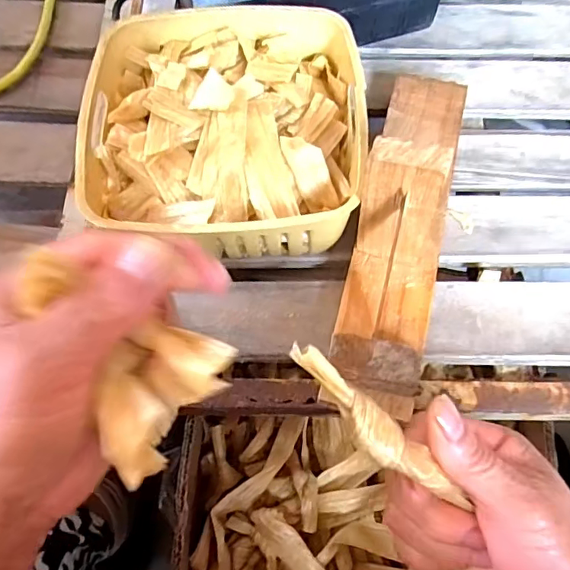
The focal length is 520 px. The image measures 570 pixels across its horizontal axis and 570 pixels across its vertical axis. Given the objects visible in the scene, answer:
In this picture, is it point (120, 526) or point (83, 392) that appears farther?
point (120, 526)

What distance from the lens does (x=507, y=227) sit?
0.389 metres

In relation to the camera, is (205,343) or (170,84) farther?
(170,84)

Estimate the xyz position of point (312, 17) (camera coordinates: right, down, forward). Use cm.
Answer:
(2.0, -19.6, 37.9)

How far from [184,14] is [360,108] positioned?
0.157 metres

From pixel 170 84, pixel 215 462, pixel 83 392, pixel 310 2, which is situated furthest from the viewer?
pixel 215 462

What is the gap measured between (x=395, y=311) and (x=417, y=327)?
0.017 meters

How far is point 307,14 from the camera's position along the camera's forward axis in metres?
0.378

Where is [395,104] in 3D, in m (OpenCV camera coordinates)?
(0.089, -0.144, 0.413)

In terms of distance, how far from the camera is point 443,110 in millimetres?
408

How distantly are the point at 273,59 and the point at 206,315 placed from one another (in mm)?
192

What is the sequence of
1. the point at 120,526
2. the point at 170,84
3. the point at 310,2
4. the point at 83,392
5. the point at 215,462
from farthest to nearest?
the point at 120,526 → the point at 215,462 → the point at 310,2 → the point at 170,84 → the point at 83,392

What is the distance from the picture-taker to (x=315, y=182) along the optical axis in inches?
13.35

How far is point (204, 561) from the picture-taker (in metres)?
0.434

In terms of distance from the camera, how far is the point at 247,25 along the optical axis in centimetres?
38.3

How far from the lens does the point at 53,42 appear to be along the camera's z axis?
1.587ft

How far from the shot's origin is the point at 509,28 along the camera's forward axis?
19.03 inches

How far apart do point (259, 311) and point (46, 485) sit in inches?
8.17

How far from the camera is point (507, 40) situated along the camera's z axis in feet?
1.567

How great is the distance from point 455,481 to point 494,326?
177 millimetres

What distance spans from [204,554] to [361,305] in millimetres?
260

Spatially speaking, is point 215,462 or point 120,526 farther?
point 120,526

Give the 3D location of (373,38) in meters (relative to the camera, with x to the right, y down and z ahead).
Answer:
(0.080, -0.224, 0.469)
